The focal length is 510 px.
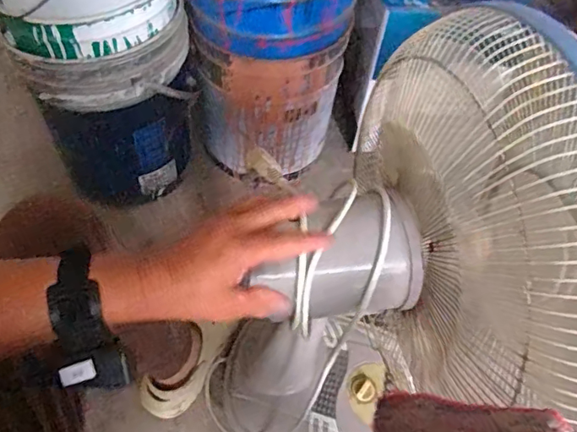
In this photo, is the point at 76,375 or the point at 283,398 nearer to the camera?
the point at 76,375

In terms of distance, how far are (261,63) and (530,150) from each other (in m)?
0.47

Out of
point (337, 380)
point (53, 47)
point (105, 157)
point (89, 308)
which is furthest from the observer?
point (105, 157)

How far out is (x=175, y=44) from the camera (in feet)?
2.64

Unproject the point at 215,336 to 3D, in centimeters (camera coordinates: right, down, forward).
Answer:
(-12.0, 19.4, 80.7)

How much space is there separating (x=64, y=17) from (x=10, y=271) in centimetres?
45.5

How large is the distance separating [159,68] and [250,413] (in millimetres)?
552

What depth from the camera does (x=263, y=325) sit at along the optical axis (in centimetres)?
82.1

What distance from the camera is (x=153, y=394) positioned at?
750 mm

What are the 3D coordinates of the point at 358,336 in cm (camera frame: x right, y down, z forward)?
(10.5, 18.9, 81.7)

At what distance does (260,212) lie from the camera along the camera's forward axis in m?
0.39

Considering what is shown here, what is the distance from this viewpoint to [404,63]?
500mm

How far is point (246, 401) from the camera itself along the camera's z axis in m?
0.77

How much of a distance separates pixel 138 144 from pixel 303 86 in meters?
0.31

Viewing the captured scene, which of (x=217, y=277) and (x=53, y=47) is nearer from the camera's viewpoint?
(x=217, y=277)

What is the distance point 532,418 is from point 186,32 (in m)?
0.74

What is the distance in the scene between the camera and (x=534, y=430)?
301 millimetres

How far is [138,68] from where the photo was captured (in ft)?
2.51

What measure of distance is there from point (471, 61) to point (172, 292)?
1.137 ft

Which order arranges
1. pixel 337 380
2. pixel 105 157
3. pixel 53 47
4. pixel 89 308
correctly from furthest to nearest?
pixel 105 157 → pixel 337 380 → pixel 53 47 → pixel 89 308

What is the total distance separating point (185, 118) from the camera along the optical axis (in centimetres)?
90.9

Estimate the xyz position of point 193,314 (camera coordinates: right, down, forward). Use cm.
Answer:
(-7.0, 7.1, 36.1)

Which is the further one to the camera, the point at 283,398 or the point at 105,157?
the point at 105,157
